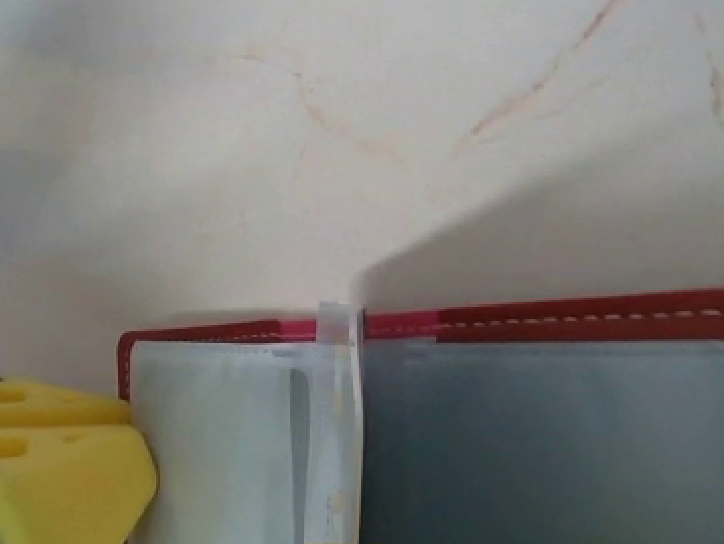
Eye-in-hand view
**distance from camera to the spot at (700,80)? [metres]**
Estimated at 0.098 m.

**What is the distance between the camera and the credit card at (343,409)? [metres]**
About 0.132 m.

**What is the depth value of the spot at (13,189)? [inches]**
Looks like 10.0 in.

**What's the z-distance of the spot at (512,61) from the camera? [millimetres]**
It's 119 mm away.

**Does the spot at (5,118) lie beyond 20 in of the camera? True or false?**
False.

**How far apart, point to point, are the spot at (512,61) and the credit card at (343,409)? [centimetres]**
Roughly 6.1 cm.

